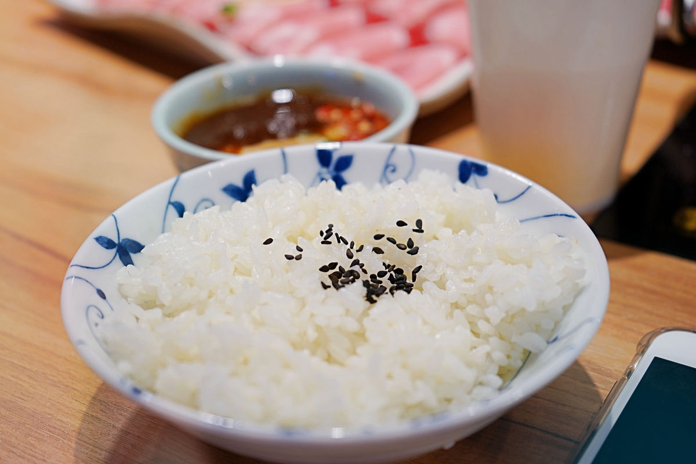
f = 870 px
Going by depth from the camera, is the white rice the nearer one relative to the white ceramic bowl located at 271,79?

Yes.

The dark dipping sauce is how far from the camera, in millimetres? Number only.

313

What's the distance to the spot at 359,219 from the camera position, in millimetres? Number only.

222

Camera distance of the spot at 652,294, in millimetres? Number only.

252

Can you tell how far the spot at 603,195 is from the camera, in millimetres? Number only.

292

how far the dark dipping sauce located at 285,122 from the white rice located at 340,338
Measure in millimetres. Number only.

133

